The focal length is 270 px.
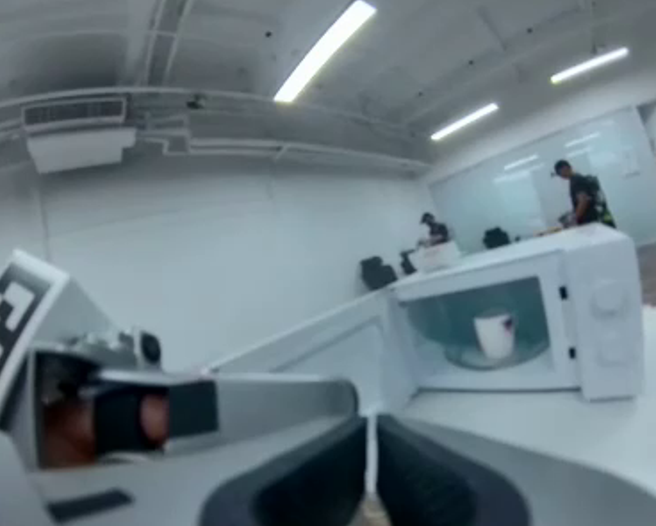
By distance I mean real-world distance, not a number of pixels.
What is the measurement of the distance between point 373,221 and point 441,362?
4231 mm

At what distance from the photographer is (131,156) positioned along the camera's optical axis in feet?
9.350

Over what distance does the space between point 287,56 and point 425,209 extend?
13.133 feet

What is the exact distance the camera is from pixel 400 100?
14.791 ft

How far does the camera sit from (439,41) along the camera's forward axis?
10.058 ft

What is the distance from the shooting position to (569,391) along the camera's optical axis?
0.315 metres

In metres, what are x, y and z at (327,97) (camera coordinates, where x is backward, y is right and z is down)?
(-4.031, -0.072, -2.664)

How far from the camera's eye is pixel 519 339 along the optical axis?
474mm

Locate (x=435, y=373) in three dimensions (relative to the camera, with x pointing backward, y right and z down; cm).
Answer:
(-51.5, 22.8, 23.7)

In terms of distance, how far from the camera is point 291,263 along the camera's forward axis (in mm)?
3605

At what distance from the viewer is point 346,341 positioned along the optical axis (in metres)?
0.455

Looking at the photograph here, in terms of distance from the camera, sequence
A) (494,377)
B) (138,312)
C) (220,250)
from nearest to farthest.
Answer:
(494,377)
(138,312)
(220,250)

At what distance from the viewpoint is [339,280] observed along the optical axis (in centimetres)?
392.3

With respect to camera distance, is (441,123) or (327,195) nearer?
(327,195)

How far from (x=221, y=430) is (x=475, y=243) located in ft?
19.458

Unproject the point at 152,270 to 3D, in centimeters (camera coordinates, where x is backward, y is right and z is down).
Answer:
(-270.2, -189.1, 4.9)

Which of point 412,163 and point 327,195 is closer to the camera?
point 327,195

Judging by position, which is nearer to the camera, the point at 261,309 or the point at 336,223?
the point at 261,309

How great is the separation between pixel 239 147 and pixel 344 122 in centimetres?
208.8

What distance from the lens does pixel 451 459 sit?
6.3cm

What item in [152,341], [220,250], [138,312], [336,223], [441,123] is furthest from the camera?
[441,123]

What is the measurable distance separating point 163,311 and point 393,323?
286.6cm

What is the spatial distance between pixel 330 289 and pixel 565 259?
11.642 ft
